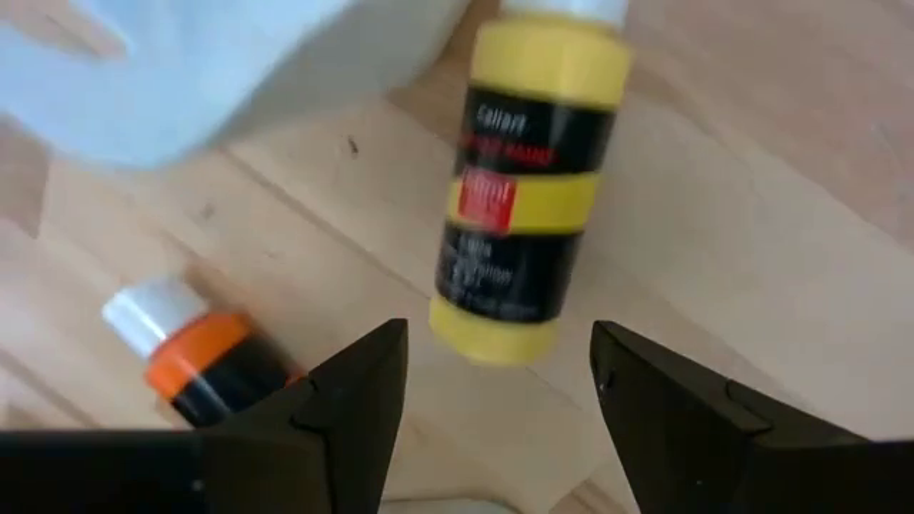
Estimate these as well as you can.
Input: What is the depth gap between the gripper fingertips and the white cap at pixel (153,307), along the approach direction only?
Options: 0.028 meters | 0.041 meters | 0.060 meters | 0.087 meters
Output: 0.041 meters
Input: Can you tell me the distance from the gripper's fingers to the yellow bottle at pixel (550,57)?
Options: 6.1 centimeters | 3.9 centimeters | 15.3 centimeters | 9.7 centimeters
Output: 6.1 centimeters
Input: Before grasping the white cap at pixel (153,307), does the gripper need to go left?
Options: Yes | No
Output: Yes
